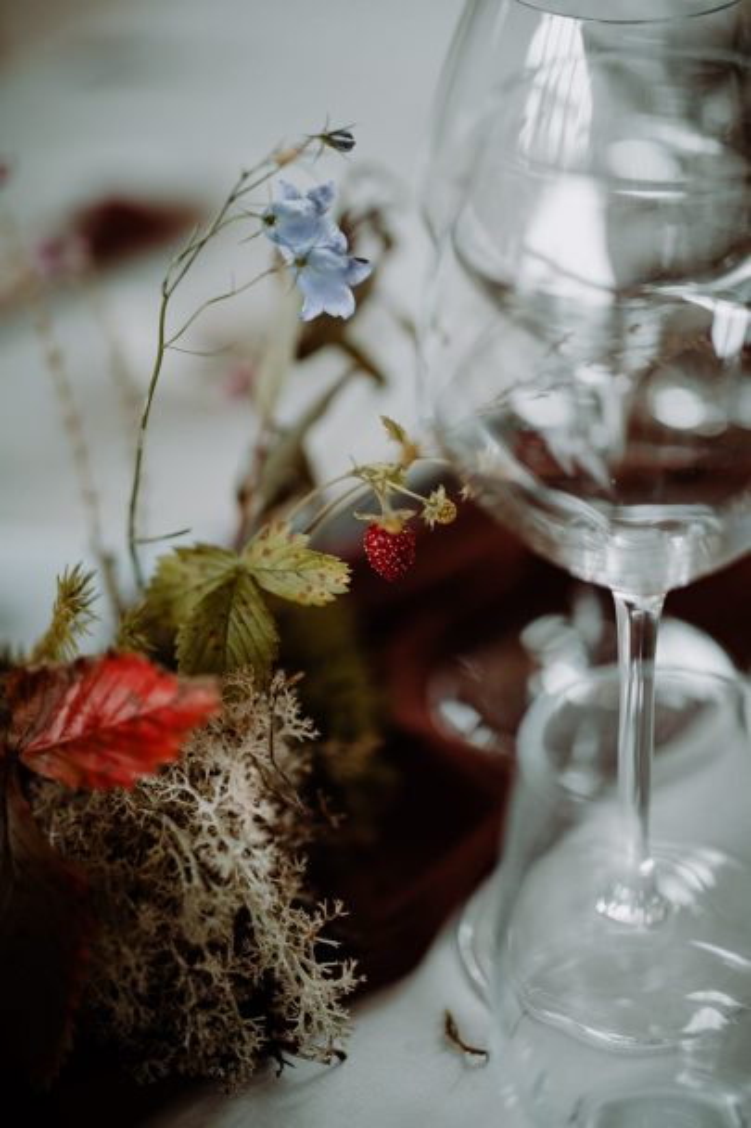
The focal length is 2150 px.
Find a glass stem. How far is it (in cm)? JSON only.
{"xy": [635, 759], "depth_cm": 56.4}
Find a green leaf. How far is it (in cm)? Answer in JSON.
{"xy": [229, 629], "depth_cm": 50.2}
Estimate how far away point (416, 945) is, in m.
0.581
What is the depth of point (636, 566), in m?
0.540
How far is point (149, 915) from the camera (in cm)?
51.1
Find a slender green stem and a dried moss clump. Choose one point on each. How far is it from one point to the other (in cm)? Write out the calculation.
Slender green stem: pixel (143, 440), depth ≈ 53.3 cm
Dried moss clump: pixel (210, 902), depth ≈ 51.5 cm
Offset in the image plane ≈ 11.3 cm
Depth offset = 53.3 - 51.5 = 1.8 cm
Distance = √(offset in the image plane² + depth offset²) = √(11.3² + 1.8²) = 11.4 cm
